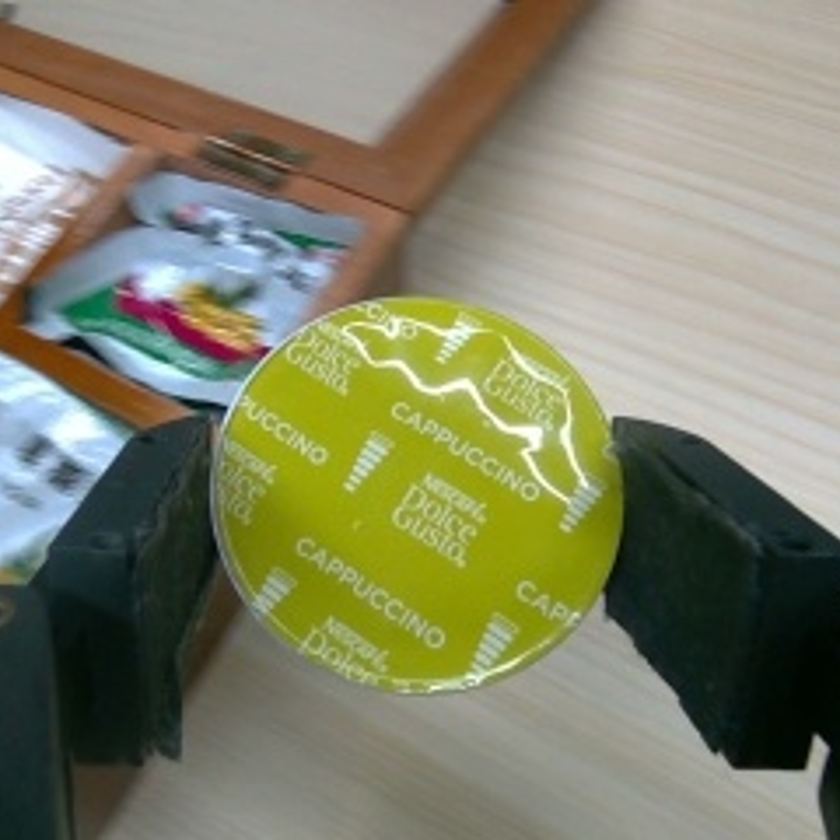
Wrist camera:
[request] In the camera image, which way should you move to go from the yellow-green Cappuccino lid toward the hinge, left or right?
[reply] Left.
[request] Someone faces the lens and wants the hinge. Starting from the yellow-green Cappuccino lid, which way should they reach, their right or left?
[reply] Right.
